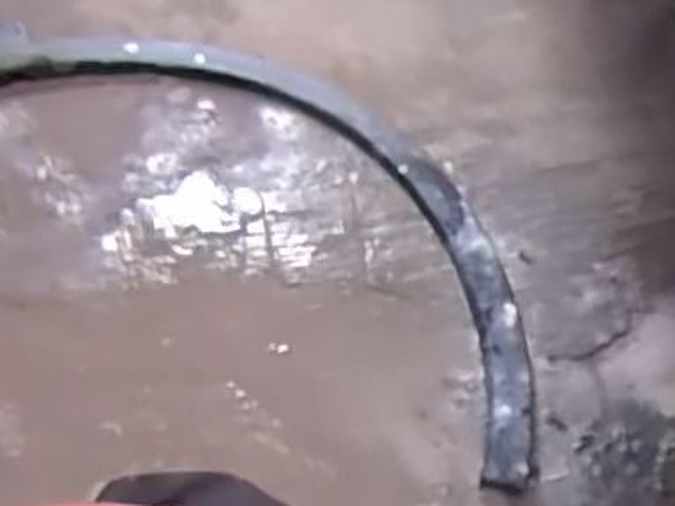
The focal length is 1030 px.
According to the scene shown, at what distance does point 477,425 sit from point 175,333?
0.310m

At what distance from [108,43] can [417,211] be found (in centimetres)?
41.8

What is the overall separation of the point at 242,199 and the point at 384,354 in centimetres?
24.2

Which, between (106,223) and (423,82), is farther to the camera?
(423,82)

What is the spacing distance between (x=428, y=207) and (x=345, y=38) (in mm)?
273

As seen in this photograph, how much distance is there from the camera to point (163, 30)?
49.84 inches

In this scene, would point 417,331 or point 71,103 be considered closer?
point 417,331

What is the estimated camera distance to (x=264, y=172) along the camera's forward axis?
1.129 meters

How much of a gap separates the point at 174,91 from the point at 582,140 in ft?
1.534

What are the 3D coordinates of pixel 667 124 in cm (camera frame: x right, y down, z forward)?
(37.1, -14.5, 113.9)

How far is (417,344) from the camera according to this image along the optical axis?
1015 mm

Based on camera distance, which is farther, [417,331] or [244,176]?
[244,176]

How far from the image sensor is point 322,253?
3.533ft

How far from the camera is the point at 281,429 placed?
3.167 ft

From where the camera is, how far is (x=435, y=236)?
1.077 meters

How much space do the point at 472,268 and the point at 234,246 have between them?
0.820 ft

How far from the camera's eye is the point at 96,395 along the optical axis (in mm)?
977

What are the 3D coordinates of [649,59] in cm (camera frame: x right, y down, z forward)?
(36.6, -22.7, 118.9)

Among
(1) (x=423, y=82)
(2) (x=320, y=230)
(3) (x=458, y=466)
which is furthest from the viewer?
(1) (x=423, y=82)

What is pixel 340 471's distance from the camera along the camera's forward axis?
943mm

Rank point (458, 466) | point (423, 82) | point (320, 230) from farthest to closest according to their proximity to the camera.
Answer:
point (423, 82) > point (320, 230) > point (458, 466)

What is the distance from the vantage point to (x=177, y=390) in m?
0.985

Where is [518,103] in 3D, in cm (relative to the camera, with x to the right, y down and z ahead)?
(20.8, -17.2, 117.4)
